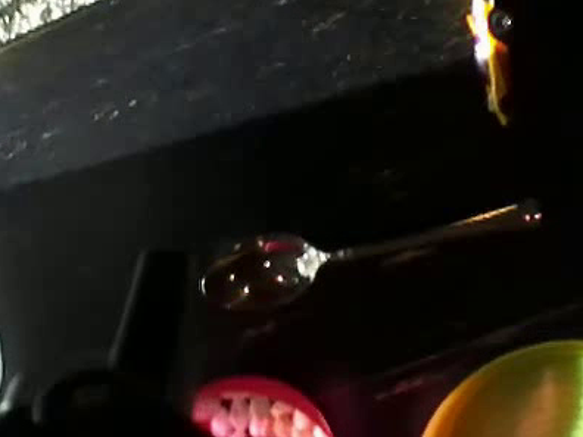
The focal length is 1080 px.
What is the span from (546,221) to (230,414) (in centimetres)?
21.8

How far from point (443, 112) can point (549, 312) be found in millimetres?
136

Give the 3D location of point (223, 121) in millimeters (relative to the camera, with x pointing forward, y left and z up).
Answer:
(620, 39, 56)

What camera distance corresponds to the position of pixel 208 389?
2.152ft

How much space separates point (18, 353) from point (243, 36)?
0.250m

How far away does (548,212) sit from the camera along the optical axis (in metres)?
0.618

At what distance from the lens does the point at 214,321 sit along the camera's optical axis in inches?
26.10

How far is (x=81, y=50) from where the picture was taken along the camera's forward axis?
61.5 centimetres

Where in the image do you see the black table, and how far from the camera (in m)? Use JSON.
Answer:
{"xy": [278, 16], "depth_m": 0.598}

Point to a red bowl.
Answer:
[278,425]

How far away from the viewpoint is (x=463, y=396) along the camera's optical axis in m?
0.657

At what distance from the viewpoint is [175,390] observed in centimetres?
13.2

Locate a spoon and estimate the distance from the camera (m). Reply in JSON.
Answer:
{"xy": [264, 274], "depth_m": 0.650}

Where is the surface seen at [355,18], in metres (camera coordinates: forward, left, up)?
(0.594, -0.036, 0.112)

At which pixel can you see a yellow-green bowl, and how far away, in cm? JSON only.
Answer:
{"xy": [580, 434], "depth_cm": 66.2}

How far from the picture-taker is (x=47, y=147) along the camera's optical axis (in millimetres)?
636

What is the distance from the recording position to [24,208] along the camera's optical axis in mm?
650

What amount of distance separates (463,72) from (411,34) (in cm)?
3.6

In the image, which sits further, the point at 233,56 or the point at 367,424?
the point at 367,424
